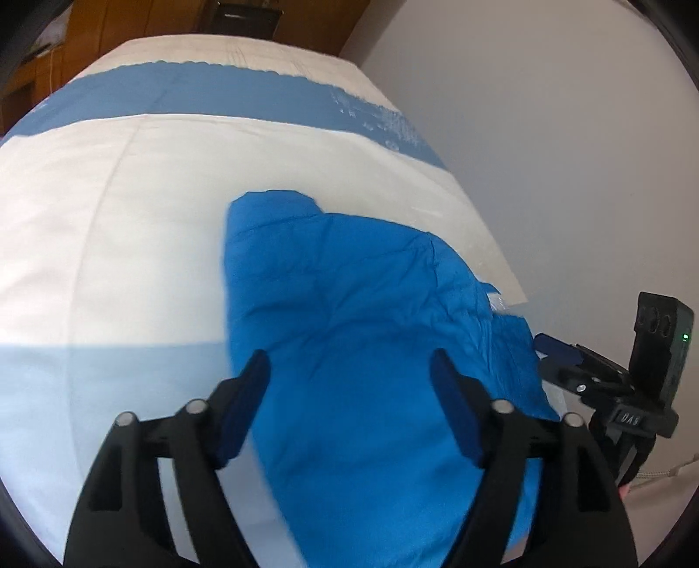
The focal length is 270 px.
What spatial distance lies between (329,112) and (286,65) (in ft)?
1.068

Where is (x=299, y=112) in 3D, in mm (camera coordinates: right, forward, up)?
(-93, 396, 308)

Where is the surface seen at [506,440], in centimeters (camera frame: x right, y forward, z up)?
(4.3, 5.7, -4.3)

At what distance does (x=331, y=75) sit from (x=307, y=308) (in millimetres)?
815

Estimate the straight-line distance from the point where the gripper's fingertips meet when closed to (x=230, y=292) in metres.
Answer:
0.094

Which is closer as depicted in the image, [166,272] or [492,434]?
[492,434]

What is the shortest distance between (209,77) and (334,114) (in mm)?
279

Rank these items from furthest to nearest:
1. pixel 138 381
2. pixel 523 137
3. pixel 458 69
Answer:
pixel 458 69 > pixel 523 137 > pixel 138 381

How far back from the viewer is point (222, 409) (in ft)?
0.231

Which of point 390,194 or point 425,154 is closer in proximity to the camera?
point 390,194

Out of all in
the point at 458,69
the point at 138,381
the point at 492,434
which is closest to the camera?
the point at 492,434

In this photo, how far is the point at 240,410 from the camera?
77 millimetres

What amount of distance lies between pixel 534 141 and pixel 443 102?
541 millimetres

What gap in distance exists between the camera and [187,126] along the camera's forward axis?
261 millimetres

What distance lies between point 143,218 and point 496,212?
1.055 metres

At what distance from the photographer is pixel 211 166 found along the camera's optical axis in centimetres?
24.8

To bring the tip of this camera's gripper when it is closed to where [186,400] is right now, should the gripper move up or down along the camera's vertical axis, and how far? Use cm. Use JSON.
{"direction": "down", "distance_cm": 3.9}

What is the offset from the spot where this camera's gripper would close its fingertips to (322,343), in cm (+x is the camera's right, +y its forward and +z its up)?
(-1.8, 3.7, -0.1)

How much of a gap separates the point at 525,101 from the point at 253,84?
95.5 cm

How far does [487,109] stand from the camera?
2.722 ft

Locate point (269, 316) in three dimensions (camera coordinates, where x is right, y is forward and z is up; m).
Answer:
(-0.051, 0.162, -0.018)

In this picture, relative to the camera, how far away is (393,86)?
4.331 feet

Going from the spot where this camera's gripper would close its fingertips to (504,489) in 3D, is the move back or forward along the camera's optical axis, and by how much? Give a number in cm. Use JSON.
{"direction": "back", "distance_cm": 9.0}

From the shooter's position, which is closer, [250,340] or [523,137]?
[250,340]

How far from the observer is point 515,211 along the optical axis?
819 mm

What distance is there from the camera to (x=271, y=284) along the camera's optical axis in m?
0.173

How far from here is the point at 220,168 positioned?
0.252m
